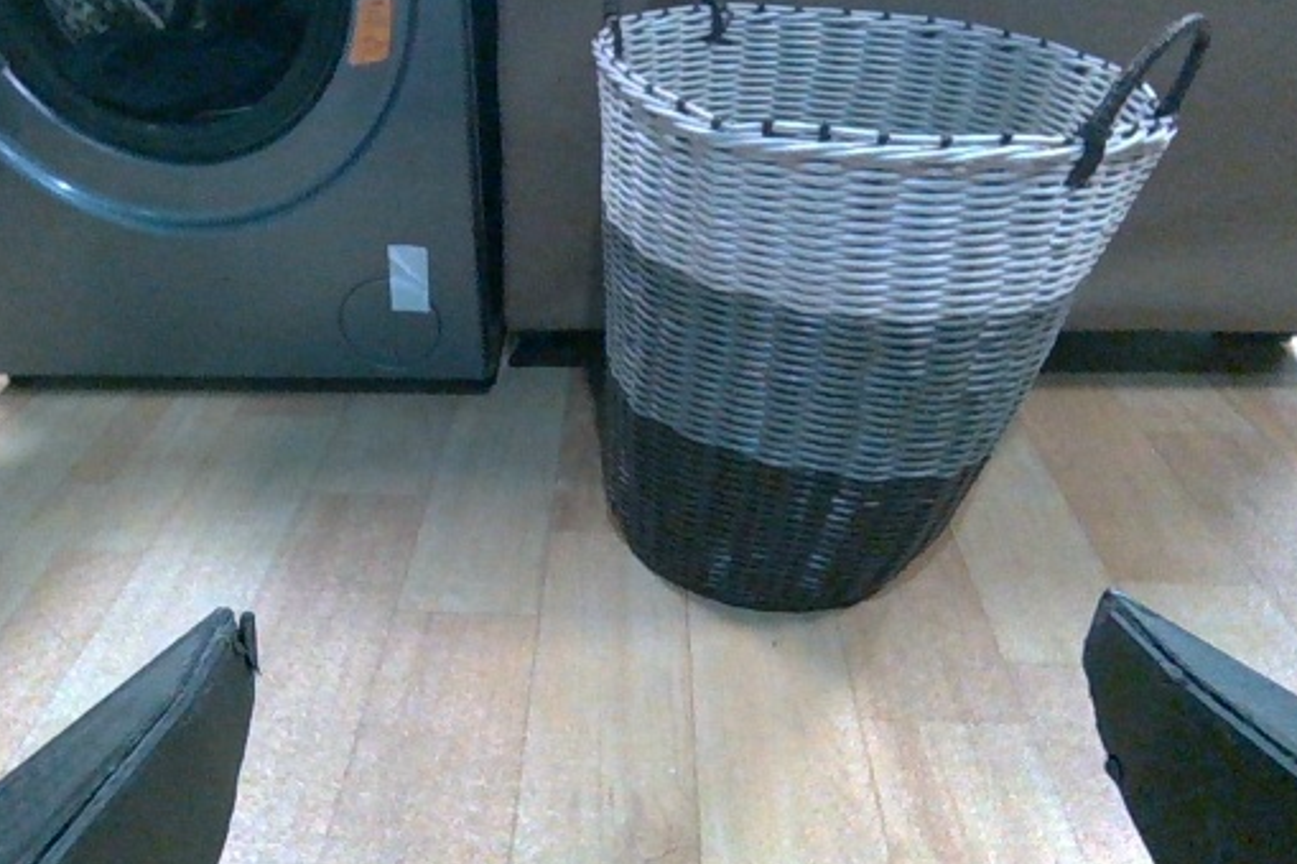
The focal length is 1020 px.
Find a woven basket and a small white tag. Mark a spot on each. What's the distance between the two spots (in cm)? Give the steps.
Woven basket: at (862, 207), depth ~ 66.3 cm
Small white tag: at (411, 261), depth ~ 108.1 cm
Offset across the image ~ 35.7 cm
Depth offset = 108.1 - 66.3 = 41.8 cm
Total distance = sqrt(offset across the image**2 + depth offset**2) = sqrt(35.7**2 + 41.8**2) = 55.0 cm
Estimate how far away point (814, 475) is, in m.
0.782
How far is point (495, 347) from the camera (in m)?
1.187
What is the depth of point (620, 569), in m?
0.920
